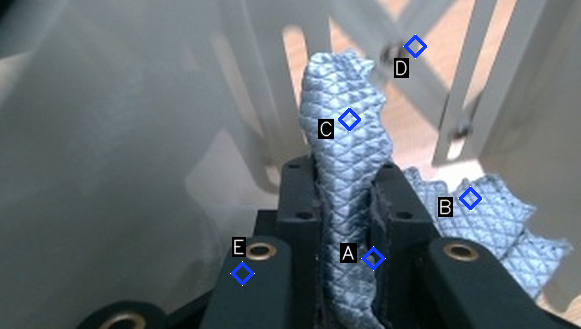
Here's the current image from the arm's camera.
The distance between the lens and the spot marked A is 0.087 m.
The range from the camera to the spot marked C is 0.098 m.
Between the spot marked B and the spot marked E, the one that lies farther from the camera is the spot marked B.
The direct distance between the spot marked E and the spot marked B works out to 0.065 m.
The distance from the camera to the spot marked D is 0.129 m.
